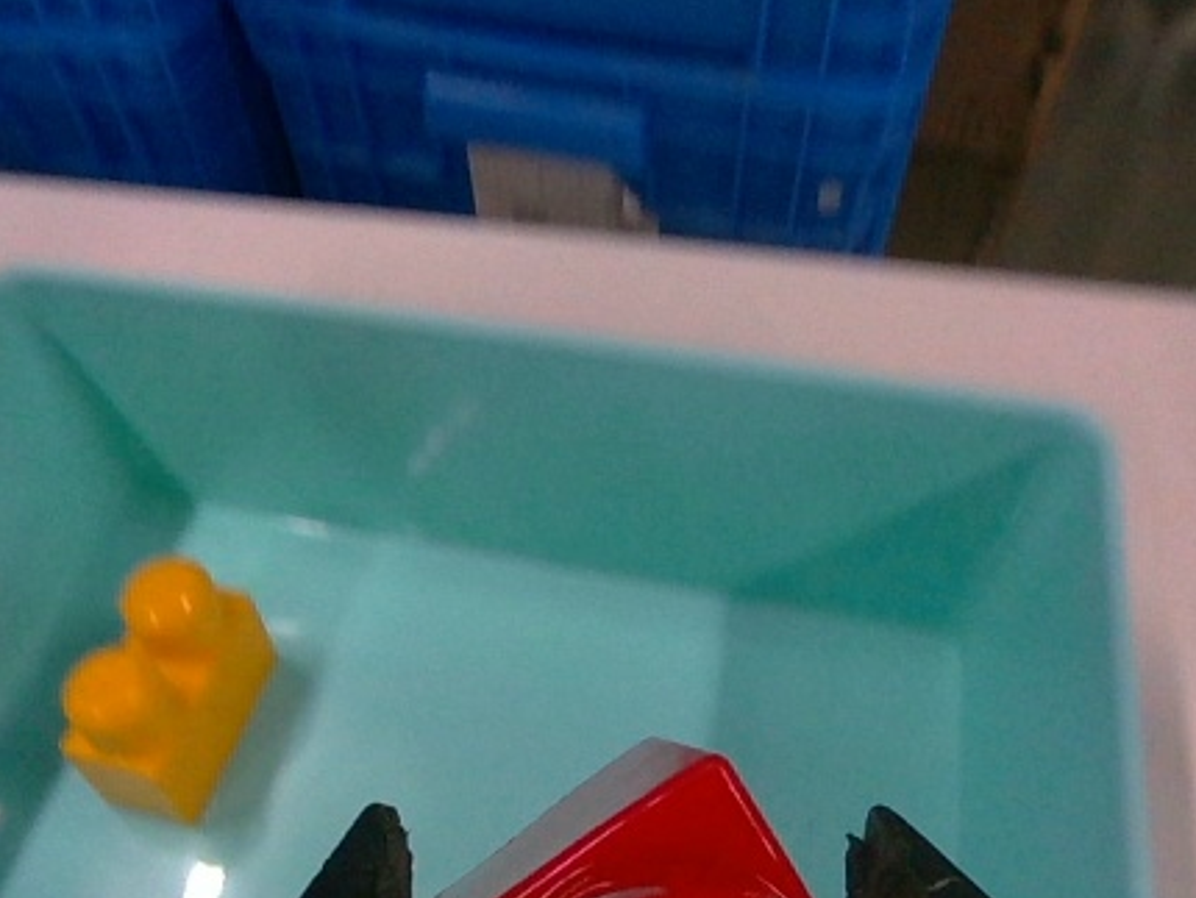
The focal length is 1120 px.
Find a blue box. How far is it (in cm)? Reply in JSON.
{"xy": [738, 157], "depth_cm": 49.0}
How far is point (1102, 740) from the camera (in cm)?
23.5
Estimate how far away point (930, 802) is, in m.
0.320
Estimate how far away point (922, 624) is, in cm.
34.9
